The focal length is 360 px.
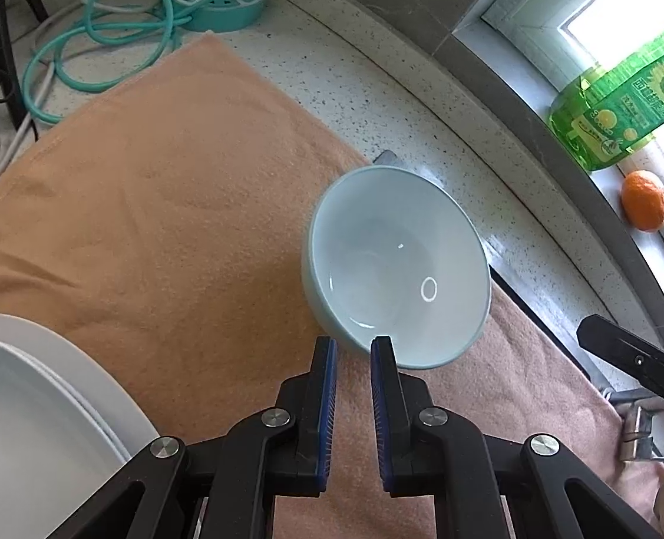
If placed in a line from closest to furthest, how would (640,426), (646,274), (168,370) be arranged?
(168,370)
(640,426)
(646,274)

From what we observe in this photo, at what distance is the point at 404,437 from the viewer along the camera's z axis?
0.244 feet

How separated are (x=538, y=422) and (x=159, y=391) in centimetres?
28.3

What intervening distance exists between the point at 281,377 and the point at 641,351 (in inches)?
7.57

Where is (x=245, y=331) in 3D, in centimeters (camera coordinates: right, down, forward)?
(-4.8, 3.4, 19.6)

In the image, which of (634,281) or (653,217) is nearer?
(653,217)

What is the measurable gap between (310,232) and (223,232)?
0.073 meters

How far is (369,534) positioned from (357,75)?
0.406 meters

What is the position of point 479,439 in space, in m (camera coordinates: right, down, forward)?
(0.032, 0.038, 0.069)

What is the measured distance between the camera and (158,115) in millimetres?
212

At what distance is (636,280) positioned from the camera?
345 millimetres

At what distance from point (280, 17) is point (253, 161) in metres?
0.241

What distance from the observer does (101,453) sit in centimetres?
11.3

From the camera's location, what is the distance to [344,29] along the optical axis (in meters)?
0.348

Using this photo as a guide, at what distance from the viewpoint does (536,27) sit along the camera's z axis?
12.57 inches

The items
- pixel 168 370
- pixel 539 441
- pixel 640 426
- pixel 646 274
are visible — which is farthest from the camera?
pixel 646 274

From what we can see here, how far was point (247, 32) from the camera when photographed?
1.034 ft

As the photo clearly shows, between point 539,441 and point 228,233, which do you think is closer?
point 539,441

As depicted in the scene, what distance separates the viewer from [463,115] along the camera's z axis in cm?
34.9

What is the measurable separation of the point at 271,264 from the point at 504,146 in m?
0.287

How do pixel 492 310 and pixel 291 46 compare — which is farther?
pixel 291 46

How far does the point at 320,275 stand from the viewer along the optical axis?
0.162 m

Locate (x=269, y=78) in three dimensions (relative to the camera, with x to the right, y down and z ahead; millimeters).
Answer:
(-61, -179, 304)
